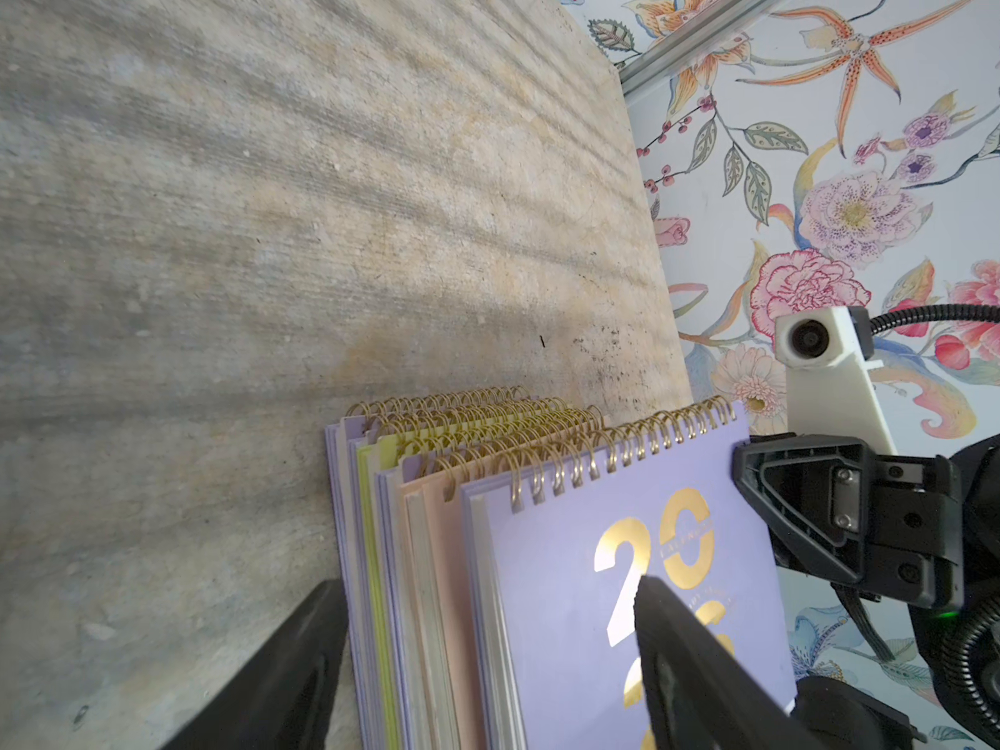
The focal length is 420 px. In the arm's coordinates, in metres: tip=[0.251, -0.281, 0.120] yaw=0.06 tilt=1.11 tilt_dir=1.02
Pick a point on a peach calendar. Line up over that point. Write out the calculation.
Peach calendar: at (444, 552)
Going straight down, the gripper lands at: (281, 575)
Gap right in the picture: about 0.024 m
Gap up in the picture: about 0.009 m
Picture right, in the arm's axes = (cos(yaw), sin(yaw)) = (cos(0.06), sin(0.06)) = (0.998, 0.060)
Picture up, in the arm's axes = (-sin(yaw), cos(yaw)) = (-0.060, 0.998)
Move = gap right * picture right + gap up * picture up = 0.024 * (0.998, 0.060) + 0.009 * (-0.060, 0.998) = (0.023, 0.010) m
Target = tip + move = (0.251, -0.281) + (0.023, 0.010) = (0.274, -0.271) m
Distance to move = sqrt(0.023^2 + 0.010^2) = 0.025 m
Lined up already (within 0.02 m)? 0.025 >= 0.02, so no
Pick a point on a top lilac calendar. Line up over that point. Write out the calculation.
Top lilac calendar: at (613, 519)
Going straight down, the gripper lands at: (281, 575)
Gap right in the picture: about 0.070 m
Gap up in the picture: about 0.019 m
Picture right, in the arm's axes = (cos(yaw), sin(yaw)) = (cos(0.06), sin(0.06)) = (0.998, 0.060)
Picture up, in the arm's axes = (-sin(yaw), cos(yaw)) = (-0.060, 0.998)
Move = gap right * picture right + gap up * picture up = 0.070 * (0.998, 0.060) + 0.019 * (-0.060, 0.998) = (0.069, 0.023) m
Target = tip + move = (0.251, -0.281) + (0.069, 0.023) = (0.320, -0.258) m
Distance to move = sqrt(0.069^2 + 0.023^2) = 0.073 m
Lined up already (within 0.02 m)? 0.073 >= 0.02, so no
